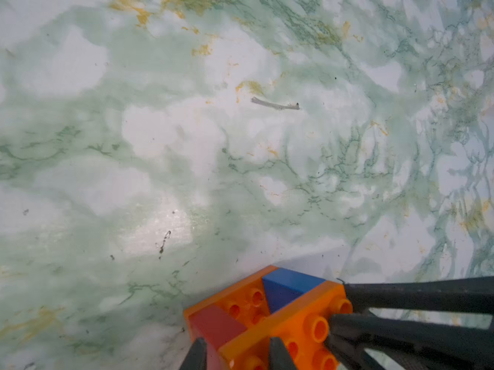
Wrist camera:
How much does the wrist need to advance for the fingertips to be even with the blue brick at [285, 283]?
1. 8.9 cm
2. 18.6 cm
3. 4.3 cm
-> 3
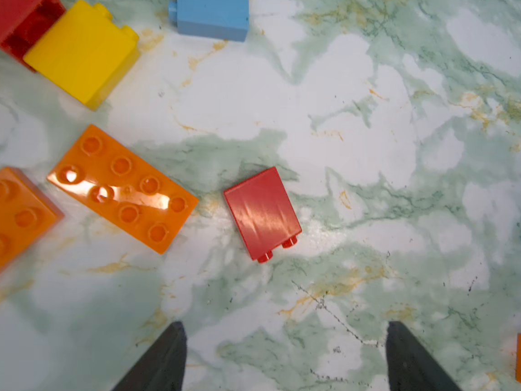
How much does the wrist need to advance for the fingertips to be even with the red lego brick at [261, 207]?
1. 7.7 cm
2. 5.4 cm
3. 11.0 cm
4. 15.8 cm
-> 1
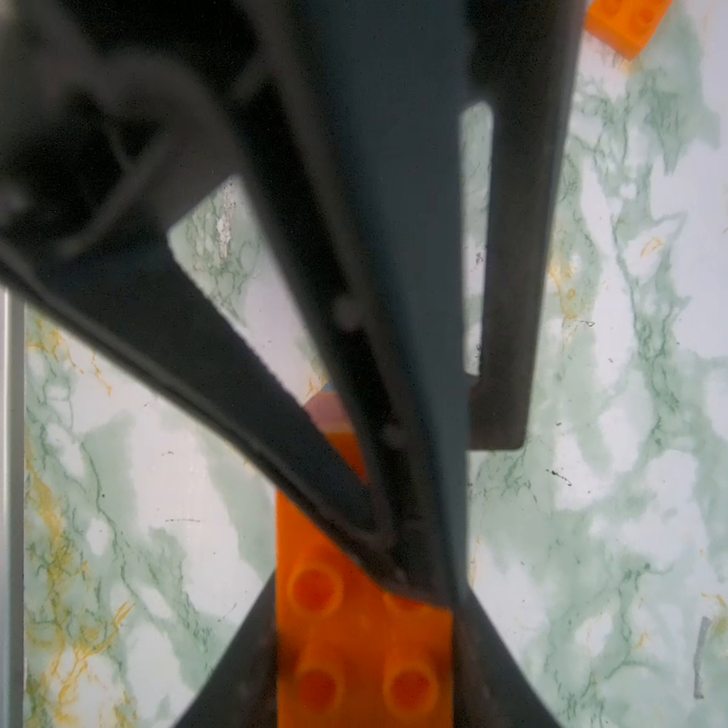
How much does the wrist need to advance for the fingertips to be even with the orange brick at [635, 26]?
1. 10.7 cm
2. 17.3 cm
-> 2
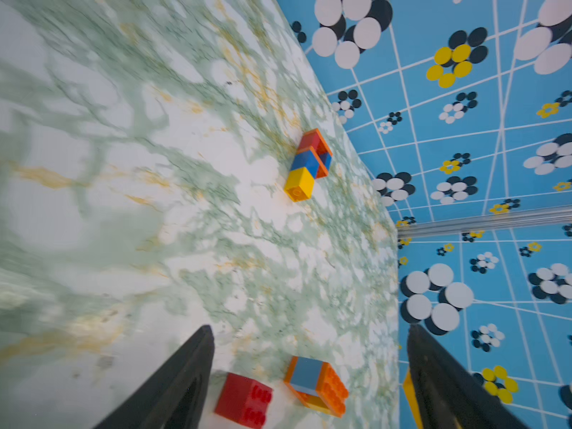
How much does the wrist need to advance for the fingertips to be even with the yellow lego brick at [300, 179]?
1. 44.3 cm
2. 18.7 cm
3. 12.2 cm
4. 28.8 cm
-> 4
